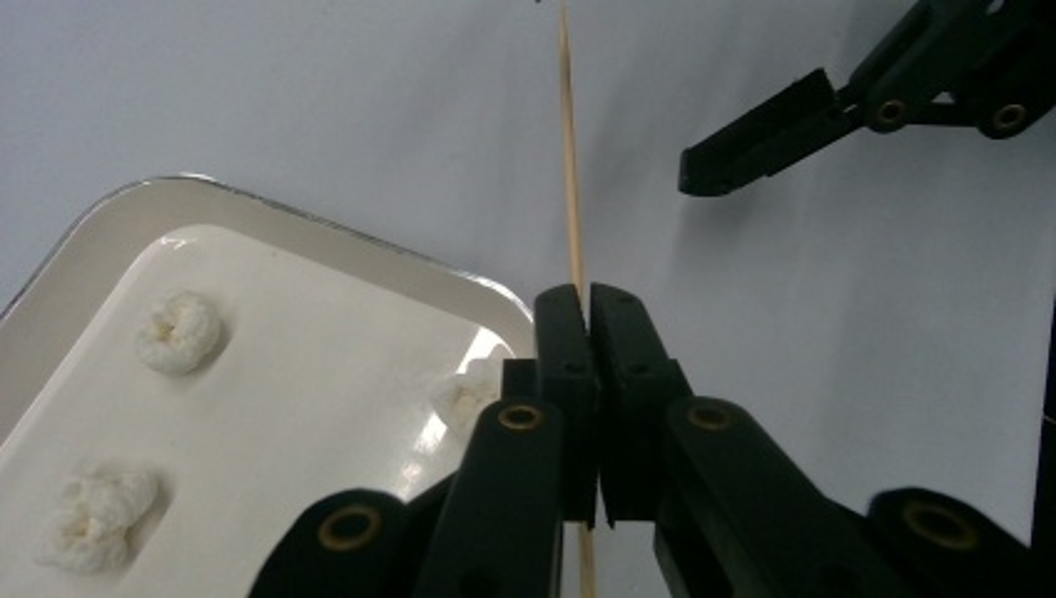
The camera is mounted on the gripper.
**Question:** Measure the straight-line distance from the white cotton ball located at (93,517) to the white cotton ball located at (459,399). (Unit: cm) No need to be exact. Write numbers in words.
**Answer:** Ten centimetres

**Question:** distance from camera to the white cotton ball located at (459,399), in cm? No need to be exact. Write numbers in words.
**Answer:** Fifteen centimetres

